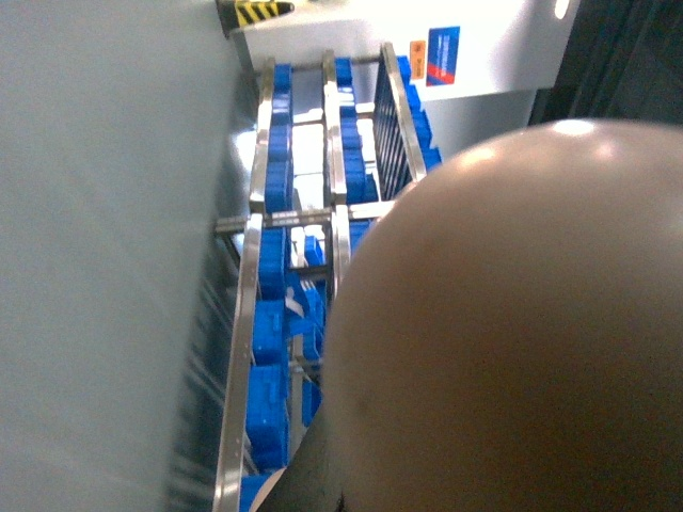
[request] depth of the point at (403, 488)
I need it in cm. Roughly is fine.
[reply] ~6cm
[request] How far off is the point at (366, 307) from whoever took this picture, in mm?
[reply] ~76mm
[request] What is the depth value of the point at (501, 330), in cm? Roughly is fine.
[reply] ~6cm
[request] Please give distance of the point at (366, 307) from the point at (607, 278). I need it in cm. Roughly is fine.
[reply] ~4cm
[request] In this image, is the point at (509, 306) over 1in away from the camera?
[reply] Yes
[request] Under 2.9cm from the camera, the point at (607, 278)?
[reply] No
